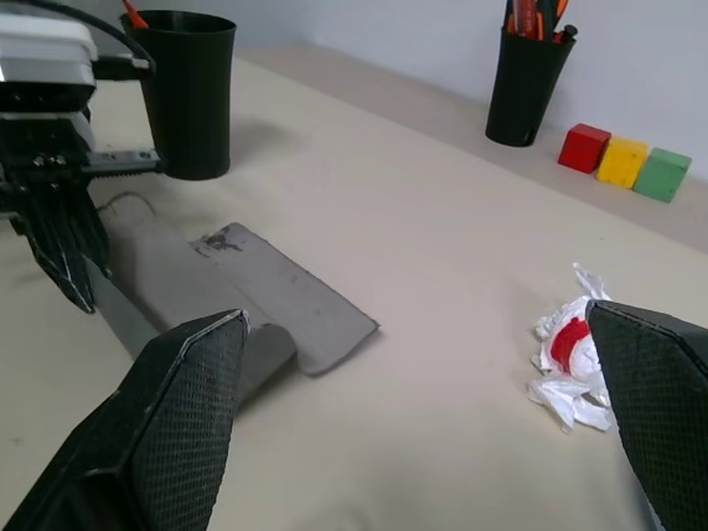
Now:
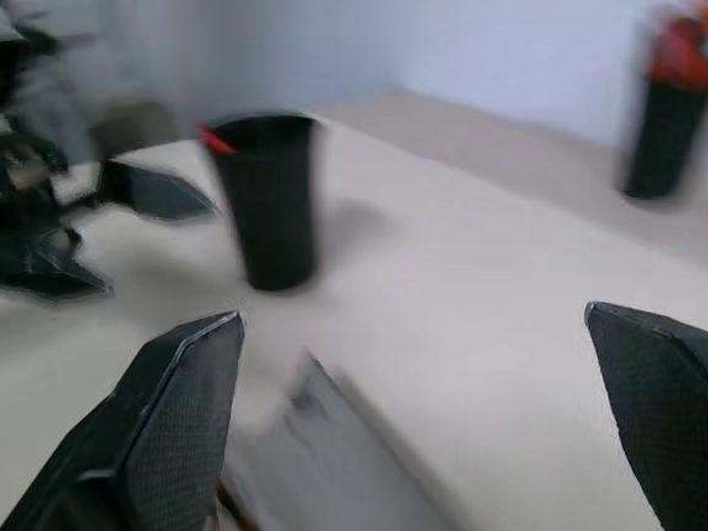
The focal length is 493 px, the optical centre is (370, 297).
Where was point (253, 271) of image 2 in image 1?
[164, 156]
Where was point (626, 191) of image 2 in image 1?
[489, 135]
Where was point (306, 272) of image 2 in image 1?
[214, 163]
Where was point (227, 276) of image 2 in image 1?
hidden
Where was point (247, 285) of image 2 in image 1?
[157, 173]
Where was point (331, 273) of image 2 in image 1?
[236, 170]
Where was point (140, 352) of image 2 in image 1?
on the gripper
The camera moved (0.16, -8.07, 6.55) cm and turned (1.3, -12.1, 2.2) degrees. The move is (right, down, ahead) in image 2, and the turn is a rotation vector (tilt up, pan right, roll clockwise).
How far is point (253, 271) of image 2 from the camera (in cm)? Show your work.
Match in image 1: (164, 156)
Lens distortion: small
With the camera's turn undone = (164, 156) rotated by (-1.3, 12.1, -2.2) degrees = (274, 182)
Parallax in y = 182 - 271 = -89 px
Pixels from centre = 182 - 297 = -115 px
Depth = (focal length * move down - pixels from centre * move ahead) / parallax = (493 * (-8.07) - (-115) * 6.55) / (-89) = (-3978.51 - (-753.25)) / (-89) = -3225.26 / (-89) = 36.2 cm
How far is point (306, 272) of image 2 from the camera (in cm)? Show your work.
Match in image 1: (214, 163)
Lens distortion: small
With the camera's turn undone = (214, 163) rotated by (-1.3, 12.1, -2.2) degrees = (319, 184)
Parallax in y = 184 - 272 = -88 px
Pixels from centre = 184 - 297 = -113 px
Depth = (focal length * move down - pixels from centre * move ahead) / parallax = (493 * (-8.07) - (-113) * 6.55) / (-88) = (-3978.51 - (-740.15)) / (-88) = -3238.36 / (-88) = 36.8 cm
